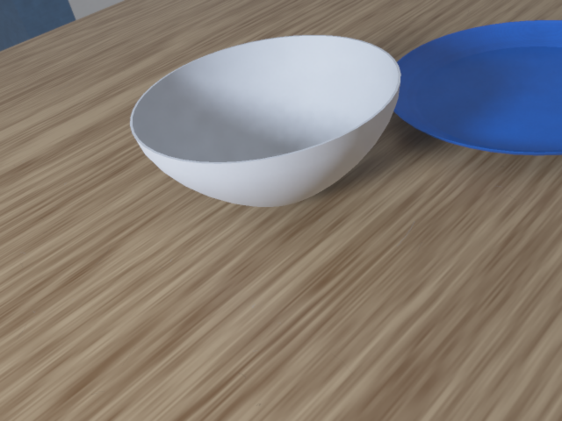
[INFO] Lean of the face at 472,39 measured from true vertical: 61°
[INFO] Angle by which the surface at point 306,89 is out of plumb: 38°
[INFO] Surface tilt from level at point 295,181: 62°
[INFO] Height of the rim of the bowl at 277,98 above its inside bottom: 2.3in
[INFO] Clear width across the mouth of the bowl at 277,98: 5.5in
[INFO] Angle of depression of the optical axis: 37°
